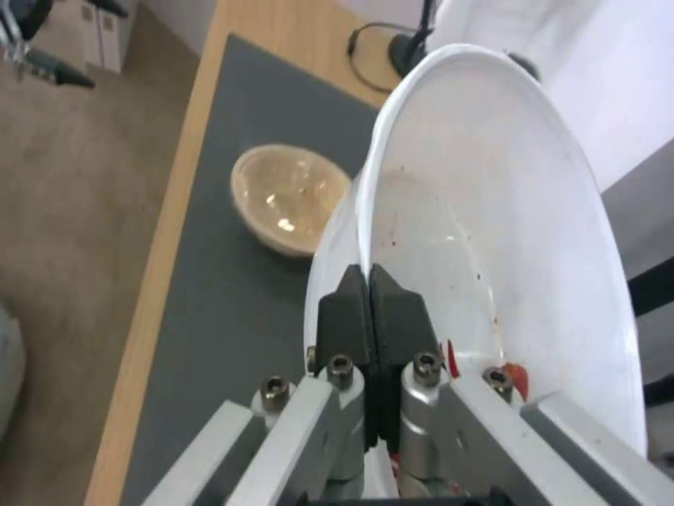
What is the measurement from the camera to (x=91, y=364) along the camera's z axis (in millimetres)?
1060

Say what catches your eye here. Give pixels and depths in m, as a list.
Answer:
- white bowl (491, 232): 0.252 m

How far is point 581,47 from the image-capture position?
0.660 metres

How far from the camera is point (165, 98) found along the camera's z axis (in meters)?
1.492

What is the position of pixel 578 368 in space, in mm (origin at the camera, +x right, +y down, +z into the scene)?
(162, 56, 227)

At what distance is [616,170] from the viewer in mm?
560

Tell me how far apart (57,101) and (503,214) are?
5.428ft

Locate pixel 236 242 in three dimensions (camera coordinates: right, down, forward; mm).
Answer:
(-155, -16, 522)

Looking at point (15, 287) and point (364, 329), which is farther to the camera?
point (15, 287)

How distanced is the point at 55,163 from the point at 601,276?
157.8 cm

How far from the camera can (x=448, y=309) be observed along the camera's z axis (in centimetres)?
23.9

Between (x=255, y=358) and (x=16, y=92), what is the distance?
144.7 centimetres

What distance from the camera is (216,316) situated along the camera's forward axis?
470 mm

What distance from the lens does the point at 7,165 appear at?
1.155m

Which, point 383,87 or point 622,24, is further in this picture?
point 383,87

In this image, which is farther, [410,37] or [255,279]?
[410,37]

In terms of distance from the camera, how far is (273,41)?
0.730 metres

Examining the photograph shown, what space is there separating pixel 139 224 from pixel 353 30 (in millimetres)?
934
